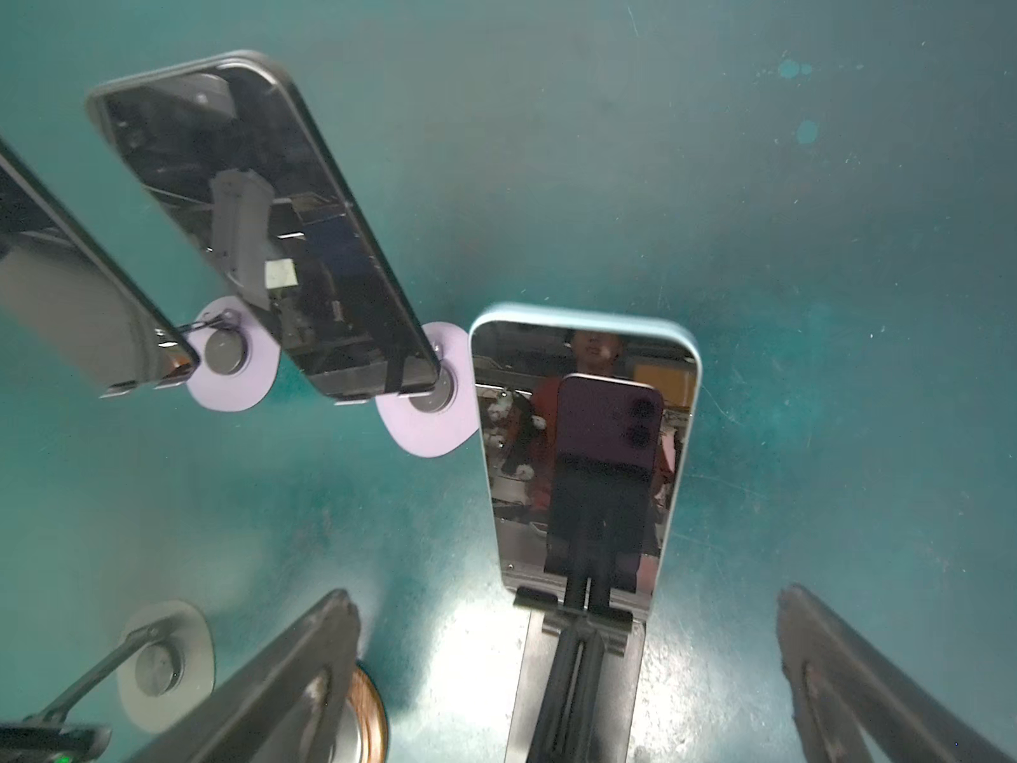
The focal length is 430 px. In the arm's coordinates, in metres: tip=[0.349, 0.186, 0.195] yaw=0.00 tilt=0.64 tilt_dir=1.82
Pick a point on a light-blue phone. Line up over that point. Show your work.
Light-blue phone: at (586, 448)
Spot straight below the gripper: (587, 541)
Error right in the image ≈ 0.003 m
Error up in the image ≈ 0.036 m
Image right, in the arm's axes = (cos(yaw), sin(yaw)) = (cos(0.00), sin(0.00)) = (1.000, 0.000)
Image up, in the arm's axes = (-sin(yaw), cos(yaw)) = (0.000, 1.000)
Move = error right × image right + error up × image up = 0.003 × (1.000, 0.000) + 0.036 × (0.000, 1.000) = (0.003, 0.036) m
Target = tip + move = (0.349, 0.186) + (0.003, 0.036) = (0.352, 0.222) m
Distance to move = √(0.003² + 0.036²) = 0.036 m
Already lined up (within 0.02 m)? 0.036 ≥ 0.02, so no
